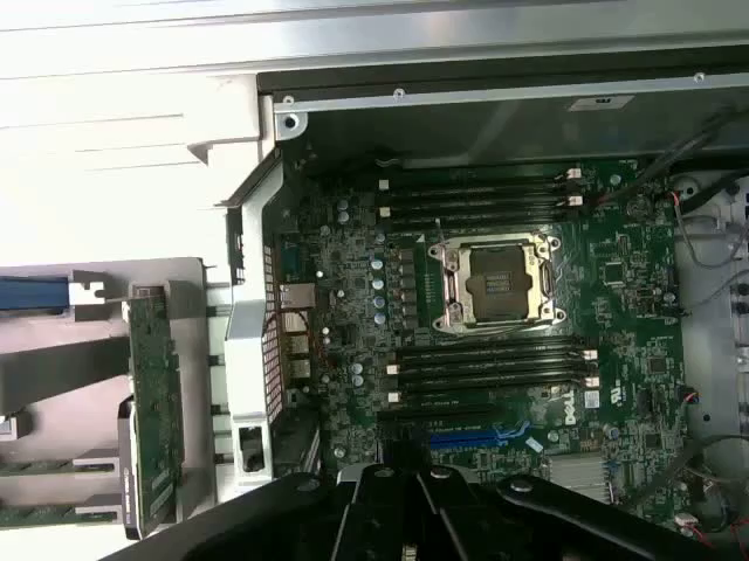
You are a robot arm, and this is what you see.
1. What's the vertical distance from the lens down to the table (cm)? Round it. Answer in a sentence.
It's 37 cm up.
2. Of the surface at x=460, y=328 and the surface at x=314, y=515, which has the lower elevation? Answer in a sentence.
It's the surface at x=460, y=328.
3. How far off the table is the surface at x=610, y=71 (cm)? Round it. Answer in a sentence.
It's 14 cm up.
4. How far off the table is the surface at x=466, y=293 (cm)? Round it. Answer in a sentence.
It's 2 cm up.
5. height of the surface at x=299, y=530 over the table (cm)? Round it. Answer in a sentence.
It's 28 cm up.
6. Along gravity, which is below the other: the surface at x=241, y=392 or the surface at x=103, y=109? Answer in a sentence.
It's the surface at x=103, y=109.
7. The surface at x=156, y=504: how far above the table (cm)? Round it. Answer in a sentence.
Its height is 6 cm.
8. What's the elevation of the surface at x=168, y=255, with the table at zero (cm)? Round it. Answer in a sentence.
Its height is 0 cm.
